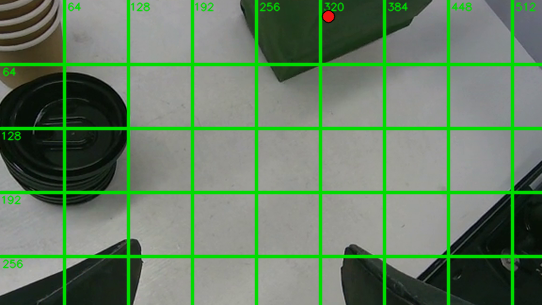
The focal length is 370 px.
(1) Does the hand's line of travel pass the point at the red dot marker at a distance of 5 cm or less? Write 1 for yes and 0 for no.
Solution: 0
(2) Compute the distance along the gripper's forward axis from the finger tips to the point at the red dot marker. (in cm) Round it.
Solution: ~29 cm
